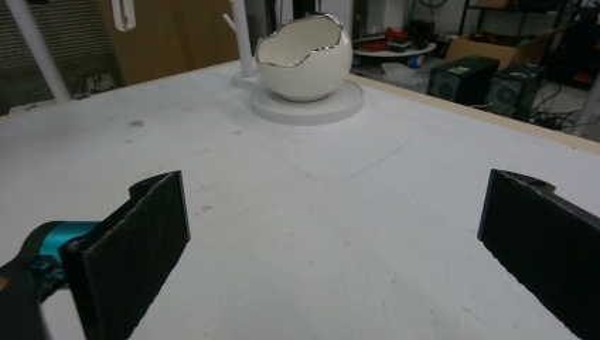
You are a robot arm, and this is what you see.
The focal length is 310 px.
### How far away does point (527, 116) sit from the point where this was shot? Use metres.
1.605 m.

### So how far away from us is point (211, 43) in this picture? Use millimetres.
1555 mm.

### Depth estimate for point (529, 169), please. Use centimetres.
29.9 cm.

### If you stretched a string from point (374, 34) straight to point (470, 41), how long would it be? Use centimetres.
103.8 cm.

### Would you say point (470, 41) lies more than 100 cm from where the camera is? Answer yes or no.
Yes.

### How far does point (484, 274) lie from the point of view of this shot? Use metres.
0.204 m.

